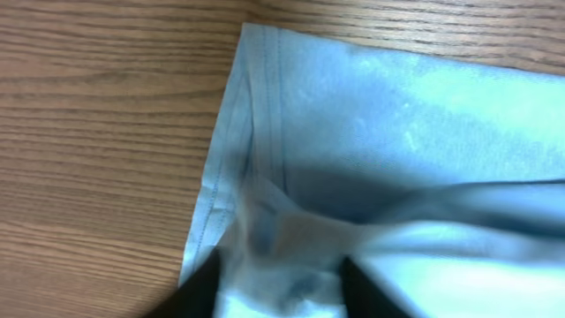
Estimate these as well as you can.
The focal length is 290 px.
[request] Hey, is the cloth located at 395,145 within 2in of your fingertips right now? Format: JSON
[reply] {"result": false}
